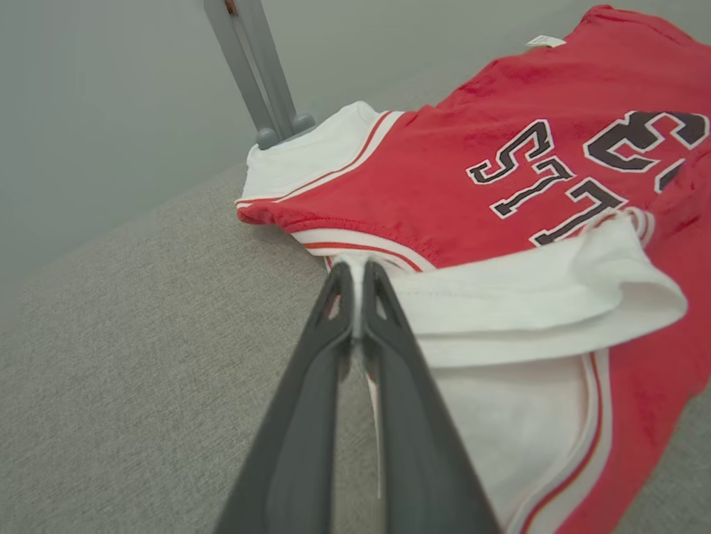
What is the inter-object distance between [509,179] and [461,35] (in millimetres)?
681

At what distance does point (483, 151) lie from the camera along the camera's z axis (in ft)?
0.834

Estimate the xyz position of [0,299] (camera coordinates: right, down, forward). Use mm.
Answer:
(-298, 28, 286)

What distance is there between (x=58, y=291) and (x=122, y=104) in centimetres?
36.2

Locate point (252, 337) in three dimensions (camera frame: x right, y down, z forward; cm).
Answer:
(-5.7, 3.9, 20.0)

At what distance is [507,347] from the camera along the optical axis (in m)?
0.125

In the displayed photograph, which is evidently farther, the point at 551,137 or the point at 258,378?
the point at 551,137

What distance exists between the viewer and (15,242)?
51.9 centimetres

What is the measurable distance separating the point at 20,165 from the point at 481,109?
0.597 m

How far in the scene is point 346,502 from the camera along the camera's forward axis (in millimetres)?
145

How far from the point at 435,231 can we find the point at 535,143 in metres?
0.105

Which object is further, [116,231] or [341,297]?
[116,231]

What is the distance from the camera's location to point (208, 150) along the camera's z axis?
609mm

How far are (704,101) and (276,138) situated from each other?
0.577 meters

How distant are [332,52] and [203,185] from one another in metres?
0.423

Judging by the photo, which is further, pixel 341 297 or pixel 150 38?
pixel 150 38

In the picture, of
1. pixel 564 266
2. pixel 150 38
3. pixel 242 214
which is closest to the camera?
pixel 564 266

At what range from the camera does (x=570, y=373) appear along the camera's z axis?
0.137 m

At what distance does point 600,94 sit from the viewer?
0.275 metres

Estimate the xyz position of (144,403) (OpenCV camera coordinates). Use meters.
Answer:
(-0.111, 0.072, 0.188)

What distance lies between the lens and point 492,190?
23.0 centimetres

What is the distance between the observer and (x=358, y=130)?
298 mm

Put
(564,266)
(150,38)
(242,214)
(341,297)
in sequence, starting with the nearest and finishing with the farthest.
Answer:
(341,297) → (564,266) → (242,214) → (150,38)
